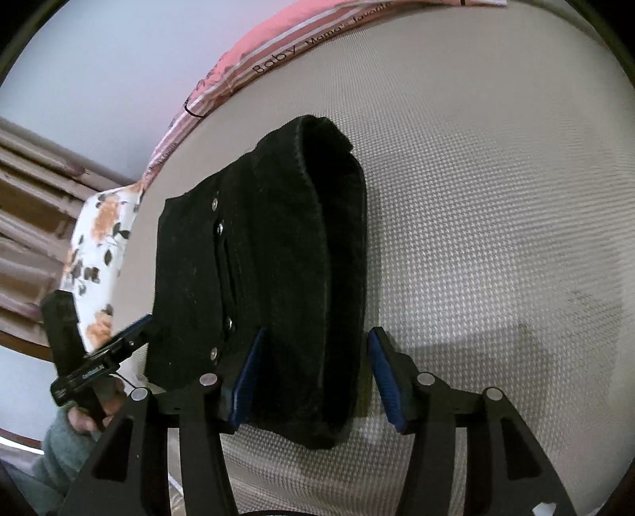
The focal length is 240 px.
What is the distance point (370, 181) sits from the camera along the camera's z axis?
160mm

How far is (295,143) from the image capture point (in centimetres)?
9.7

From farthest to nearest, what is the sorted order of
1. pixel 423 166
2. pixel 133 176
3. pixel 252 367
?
pixel 133 176 → pixel 423 166 → pixel 252 367

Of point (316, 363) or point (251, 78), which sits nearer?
point (316, 363)

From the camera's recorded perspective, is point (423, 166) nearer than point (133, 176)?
Yes

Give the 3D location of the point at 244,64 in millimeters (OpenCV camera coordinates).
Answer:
(-130, -375, 318)

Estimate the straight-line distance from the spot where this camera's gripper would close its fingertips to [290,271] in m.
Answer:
0.042

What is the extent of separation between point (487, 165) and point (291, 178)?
11.9 centimetres

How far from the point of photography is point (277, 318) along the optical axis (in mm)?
114

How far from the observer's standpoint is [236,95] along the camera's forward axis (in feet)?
1.278

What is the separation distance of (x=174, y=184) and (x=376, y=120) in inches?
17.02

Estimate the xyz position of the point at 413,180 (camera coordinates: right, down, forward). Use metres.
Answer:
(0.063, -0.057, 0.141)

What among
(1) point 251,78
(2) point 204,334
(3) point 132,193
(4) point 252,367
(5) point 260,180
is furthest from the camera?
(3) point 132,193

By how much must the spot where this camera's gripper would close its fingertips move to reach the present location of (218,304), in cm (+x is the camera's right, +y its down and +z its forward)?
(-6.8, -1.2, 2.9)

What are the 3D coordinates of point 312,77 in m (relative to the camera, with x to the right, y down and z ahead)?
(-0.003, -0.254, 0.252)

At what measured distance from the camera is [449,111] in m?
0.136

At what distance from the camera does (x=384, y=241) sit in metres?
0.142

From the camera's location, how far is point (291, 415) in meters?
0.101

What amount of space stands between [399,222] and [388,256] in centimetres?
2.2

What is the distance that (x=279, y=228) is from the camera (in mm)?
115

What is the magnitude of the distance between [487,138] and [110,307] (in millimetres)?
890

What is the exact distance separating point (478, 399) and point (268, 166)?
135mm

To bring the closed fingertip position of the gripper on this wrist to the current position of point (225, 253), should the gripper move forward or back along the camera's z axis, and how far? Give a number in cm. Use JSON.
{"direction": "forward", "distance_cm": 2.6}

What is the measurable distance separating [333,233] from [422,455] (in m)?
0.106

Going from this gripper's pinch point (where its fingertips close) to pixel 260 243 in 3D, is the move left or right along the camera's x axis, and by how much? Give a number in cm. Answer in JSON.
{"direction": "left", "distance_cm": 2.9}

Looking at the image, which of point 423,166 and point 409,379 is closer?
point 409,379

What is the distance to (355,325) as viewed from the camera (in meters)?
0.118
